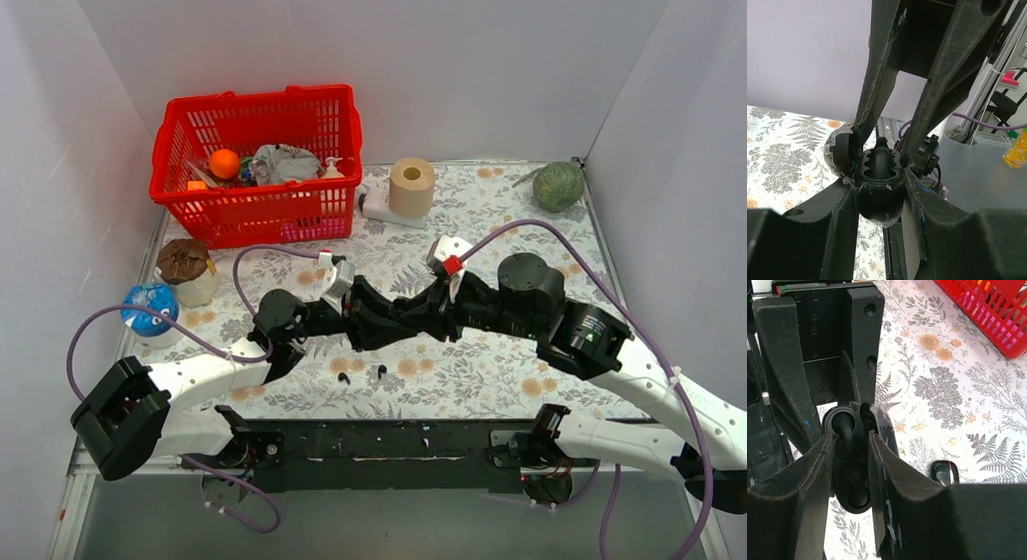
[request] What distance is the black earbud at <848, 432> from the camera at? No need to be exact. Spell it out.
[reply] sixteen centimetres
